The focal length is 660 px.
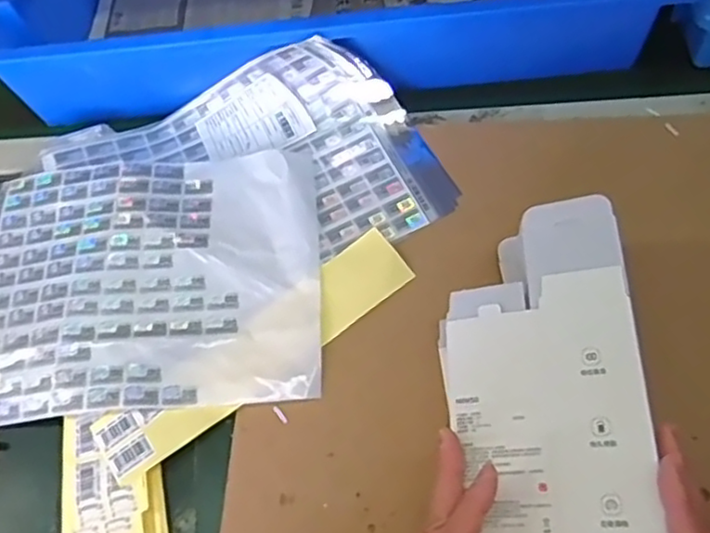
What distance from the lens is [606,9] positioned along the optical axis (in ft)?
1.756

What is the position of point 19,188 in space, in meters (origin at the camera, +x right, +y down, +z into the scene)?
(-0.300, -0.071, 0.609)

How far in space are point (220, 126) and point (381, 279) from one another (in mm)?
230

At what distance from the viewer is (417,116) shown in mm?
608

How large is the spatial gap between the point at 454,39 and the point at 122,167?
0.318 metres

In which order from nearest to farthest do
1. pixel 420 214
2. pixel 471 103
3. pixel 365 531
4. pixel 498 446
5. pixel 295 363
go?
pixel 498 446, pixel 365 531, pixel 295 363, pixel 420 214, pixel 471 103

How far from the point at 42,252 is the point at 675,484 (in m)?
0.502

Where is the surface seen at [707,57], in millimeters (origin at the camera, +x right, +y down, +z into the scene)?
(318, -189, 571)

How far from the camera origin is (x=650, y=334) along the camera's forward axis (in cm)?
50.1

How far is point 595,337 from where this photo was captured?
0.408 metres

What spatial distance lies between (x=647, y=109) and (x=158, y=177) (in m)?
0.443

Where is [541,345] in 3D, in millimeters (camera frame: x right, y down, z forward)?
(120, 50, 421)

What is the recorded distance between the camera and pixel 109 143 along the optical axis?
0.624 m

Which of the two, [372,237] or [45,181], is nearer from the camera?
[372,237]

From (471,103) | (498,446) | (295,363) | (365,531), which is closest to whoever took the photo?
(498,446)

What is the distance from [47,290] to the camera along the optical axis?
551 mm

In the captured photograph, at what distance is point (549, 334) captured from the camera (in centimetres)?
42.1

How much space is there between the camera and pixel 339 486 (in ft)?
1.542

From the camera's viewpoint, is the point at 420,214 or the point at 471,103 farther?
the point at 471,103

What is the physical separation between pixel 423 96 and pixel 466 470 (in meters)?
0.361

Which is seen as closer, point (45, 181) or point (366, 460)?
point (366, 460)

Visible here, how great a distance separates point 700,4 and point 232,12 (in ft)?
1.513

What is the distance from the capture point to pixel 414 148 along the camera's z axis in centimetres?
58.7
